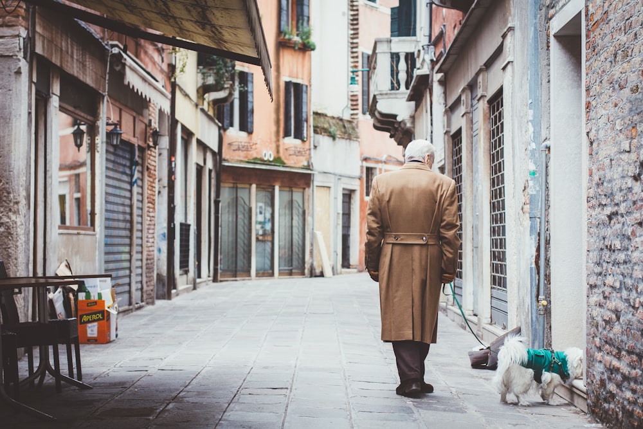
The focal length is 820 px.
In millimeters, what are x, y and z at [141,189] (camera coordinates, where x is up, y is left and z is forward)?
(442, 3168, 14414)

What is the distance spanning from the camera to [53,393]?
6043 millimetres

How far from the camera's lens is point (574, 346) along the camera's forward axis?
6457mm

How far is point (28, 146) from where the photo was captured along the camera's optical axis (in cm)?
855

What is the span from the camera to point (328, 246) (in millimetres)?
27719

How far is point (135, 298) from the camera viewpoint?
45.9ft

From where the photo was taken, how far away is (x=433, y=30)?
51.0 ft

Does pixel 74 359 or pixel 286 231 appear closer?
pixel 74 359

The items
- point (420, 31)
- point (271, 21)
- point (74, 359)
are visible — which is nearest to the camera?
point (74, 359)

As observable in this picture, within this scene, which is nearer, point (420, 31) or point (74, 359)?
point (74, 359)

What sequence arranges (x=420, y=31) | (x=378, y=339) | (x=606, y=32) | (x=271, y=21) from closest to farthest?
1. (x=606, y=32)
2. (x=378, y=339)
3. (x=420, y=31)
4. (x=271, y=21)

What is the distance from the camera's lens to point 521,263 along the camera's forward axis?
7875 millimetres

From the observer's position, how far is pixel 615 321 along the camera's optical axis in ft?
16.3

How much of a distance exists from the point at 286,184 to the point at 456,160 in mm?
13280

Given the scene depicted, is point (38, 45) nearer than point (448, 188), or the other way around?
point (448, 188)

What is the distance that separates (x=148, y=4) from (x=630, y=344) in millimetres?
4064

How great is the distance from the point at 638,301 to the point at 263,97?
2165 cm

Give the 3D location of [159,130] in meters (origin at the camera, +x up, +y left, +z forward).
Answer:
(1.67, 3.21, 16.17)

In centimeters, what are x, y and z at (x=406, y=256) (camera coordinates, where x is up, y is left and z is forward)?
(-32, -65, 619)

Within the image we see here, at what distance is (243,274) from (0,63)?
16857 millimetres

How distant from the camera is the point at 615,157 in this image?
4.98 metres

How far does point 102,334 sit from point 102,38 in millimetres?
4507

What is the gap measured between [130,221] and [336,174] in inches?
598
